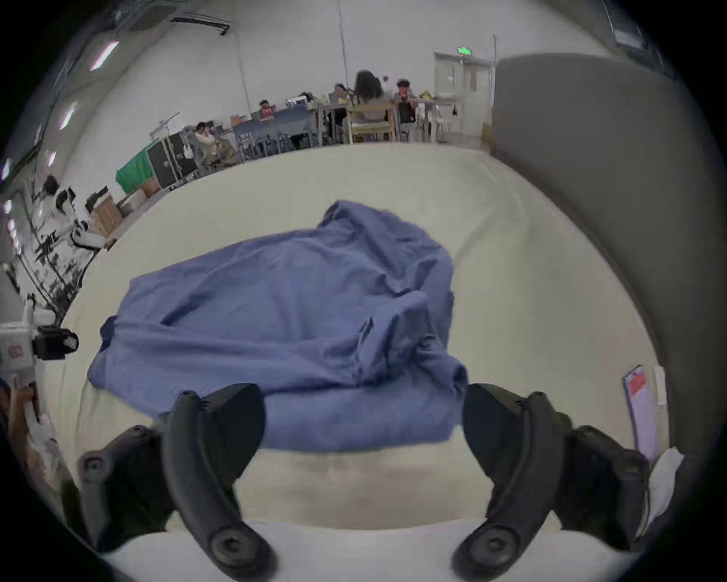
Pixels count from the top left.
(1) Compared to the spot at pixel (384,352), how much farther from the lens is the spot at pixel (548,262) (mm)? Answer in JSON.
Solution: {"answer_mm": 103}
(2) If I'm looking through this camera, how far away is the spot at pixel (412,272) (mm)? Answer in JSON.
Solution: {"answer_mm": 246}
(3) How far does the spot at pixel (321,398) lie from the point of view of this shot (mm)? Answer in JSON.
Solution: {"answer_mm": 170}
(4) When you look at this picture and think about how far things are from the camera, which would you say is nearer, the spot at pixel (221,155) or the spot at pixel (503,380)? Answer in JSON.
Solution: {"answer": "spot at pixel (503,380)"}
